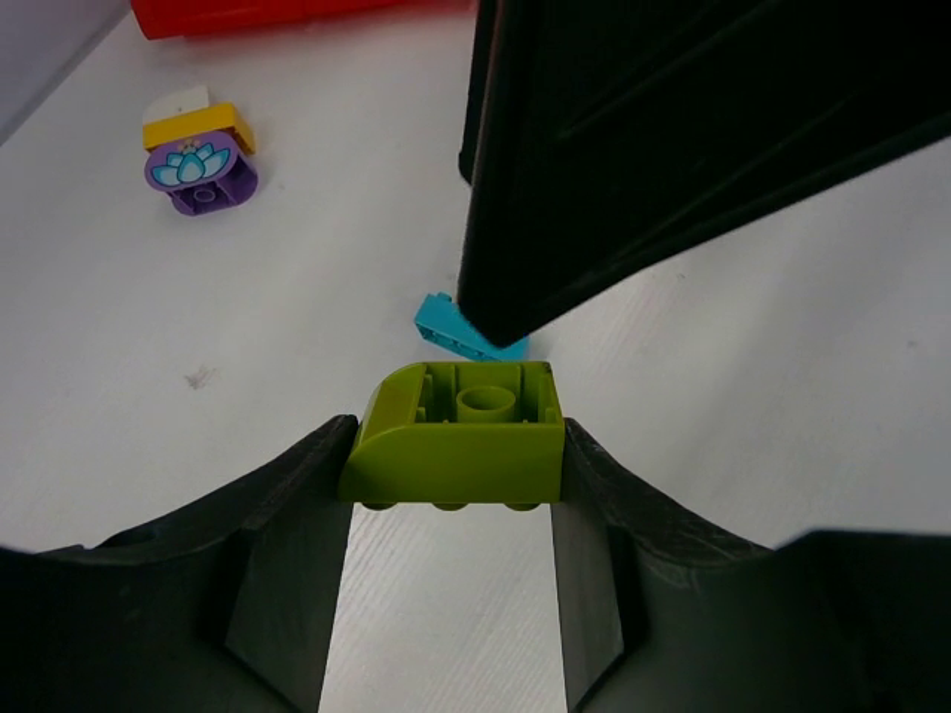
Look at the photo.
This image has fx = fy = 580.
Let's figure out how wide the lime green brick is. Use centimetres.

About 4.2cm, judging by the image.

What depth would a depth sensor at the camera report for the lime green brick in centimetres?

Around 11.5cm.

